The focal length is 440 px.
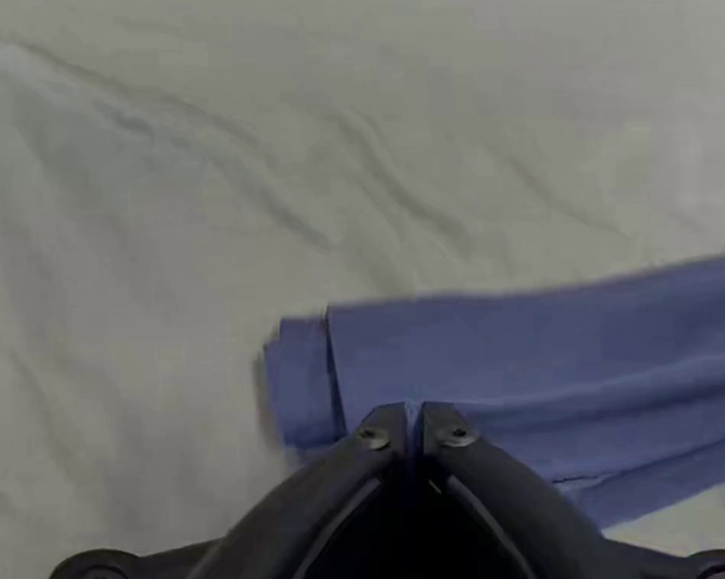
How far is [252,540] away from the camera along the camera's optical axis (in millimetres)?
69

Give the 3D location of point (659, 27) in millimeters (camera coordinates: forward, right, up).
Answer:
(386, 367, 313)

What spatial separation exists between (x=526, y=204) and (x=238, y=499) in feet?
0.672

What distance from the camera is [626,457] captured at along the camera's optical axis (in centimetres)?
14.5

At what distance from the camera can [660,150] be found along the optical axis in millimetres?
262

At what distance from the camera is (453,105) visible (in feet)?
0.885

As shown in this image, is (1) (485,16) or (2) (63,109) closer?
(2) (63,109)

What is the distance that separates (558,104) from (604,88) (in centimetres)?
6.5

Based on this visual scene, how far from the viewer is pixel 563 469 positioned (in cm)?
14.5

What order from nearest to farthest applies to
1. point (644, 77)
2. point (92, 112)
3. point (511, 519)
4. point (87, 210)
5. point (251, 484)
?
point (511, 519), point (251, 484), point (87, 210), point (92, 112), point (644, 77)

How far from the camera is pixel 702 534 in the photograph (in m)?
0.145

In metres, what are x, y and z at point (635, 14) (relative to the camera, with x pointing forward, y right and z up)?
(0.400, 0.343, 0.337)

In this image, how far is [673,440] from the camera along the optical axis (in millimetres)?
145

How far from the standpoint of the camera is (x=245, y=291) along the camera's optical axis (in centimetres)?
19.8

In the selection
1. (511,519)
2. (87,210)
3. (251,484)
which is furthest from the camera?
(87,210)

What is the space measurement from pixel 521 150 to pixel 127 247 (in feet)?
0.772

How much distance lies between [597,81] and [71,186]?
0.397m

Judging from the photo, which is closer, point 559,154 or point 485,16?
point 559,154

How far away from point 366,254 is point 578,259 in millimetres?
113

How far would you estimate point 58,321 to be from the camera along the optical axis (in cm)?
18.2

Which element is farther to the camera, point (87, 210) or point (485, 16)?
point (485, 16)

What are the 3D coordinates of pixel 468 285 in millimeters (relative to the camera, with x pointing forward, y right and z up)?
(205, 50, 1)

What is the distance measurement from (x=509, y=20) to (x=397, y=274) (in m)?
0.311
